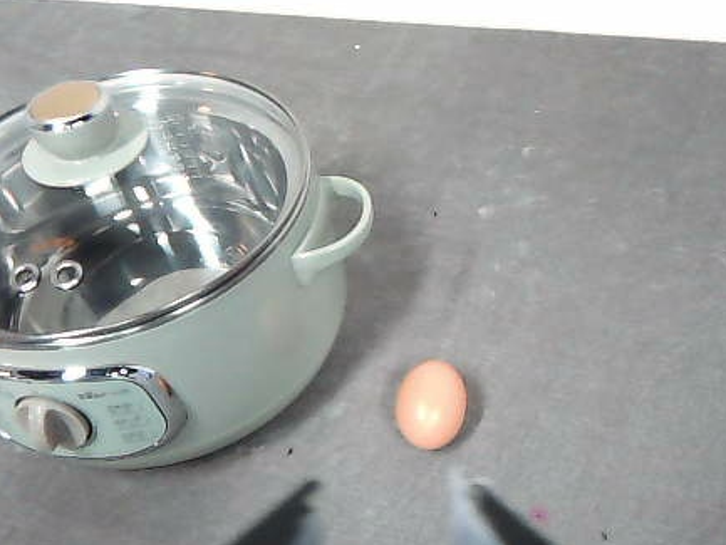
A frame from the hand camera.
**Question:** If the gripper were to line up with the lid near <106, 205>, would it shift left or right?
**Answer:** Left, judging by the image.

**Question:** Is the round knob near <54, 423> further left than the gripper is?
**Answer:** Yes.

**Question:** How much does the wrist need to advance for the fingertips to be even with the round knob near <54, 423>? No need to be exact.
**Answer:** Still 240 millimetres.

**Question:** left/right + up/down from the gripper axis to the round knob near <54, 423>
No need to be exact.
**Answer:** It's 180 millimetres to the left and 107 millimetres down in the gripper's frame.

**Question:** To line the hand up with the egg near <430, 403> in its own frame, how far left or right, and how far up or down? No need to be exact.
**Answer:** Aligning the claw with the egg near <430, 403> in the end effector's frame takes 18 millimetres to the right and 119 millimetres down.

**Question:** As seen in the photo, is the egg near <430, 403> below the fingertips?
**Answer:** No.

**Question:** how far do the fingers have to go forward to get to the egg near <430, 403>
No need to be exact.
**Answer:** Around 289 millimetres to go.

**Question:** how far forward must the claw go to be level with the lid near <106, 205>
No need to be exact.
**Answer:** 391 millimetres ahead.

